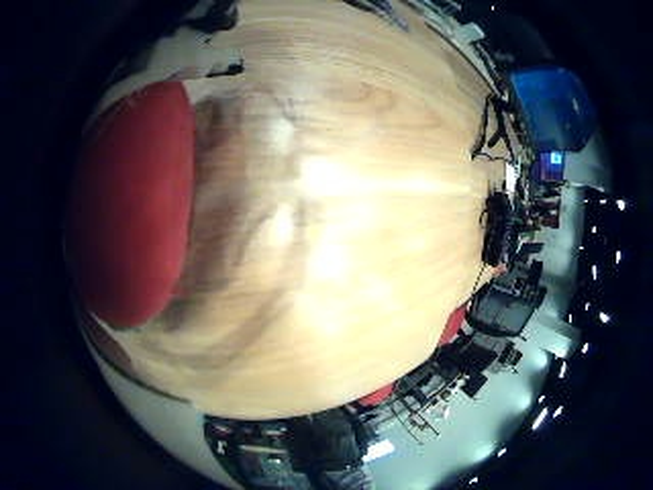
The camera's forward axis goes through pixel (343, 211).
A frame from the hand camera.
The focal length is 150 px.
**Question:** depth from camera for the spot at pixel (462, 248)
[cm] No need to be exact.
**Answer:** 17 centimetres

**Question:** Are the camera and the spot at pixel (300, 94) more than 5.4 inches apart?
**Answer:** No

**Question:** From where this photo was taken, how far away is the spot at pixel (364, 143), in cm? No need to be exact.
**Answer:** 10 centimetres

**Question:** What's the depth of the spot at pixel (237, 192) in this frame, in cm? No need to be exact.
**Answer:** 7 centimetres

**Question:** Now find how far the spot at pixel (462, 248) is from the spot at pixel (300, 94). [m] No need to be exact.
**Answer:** 0.23 metres

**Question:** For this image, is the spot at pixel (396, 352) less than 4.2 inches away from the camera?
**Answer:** No

